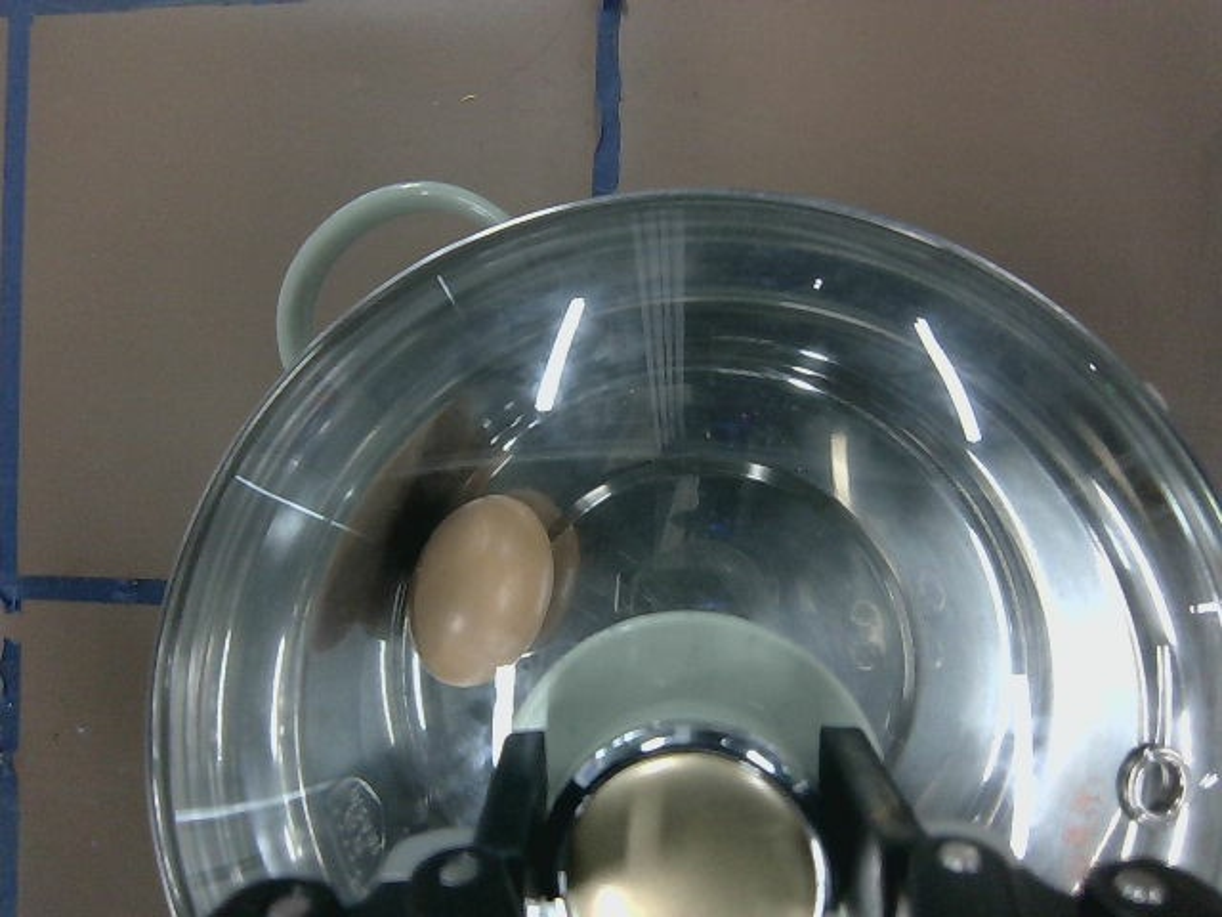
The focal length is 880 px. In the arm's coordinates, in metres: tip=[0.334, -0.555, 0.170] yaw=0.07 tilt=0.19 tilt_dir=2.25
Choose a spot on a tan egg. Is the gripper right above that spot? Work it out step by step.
Tan egg: pixel (482, 583)
Going straight down, the gripper lands at: (682, 784)
Gap right in the image ≈ -0.062 m
Gap up in the image ≈ 0.029 m
Image right, in the arm's axes = (cos(yaw), sin(yaw)) = (cos(0.07), sin(0.07)) = (0.998, 0.070)
Image up, in the arm's axes = (-sin(yaw), cos(yaw)) = (-0.070, 0.998)
Move = gap right × image right + gap up × image up = -0.062 × (0.998, 0.070) + 0.029 × (-0.070, 0.998) = (-0.064, 0.025) m
Goal = tip + move = (0.334, -0.555) + (-0.064, 0.025) = (0.270, -0.530) m
Length of the move = √((-0.064)² + 0.025²) = 0.069 m
Lined up (within 0.02 m)? 0.069 ≥ 0.02, so no
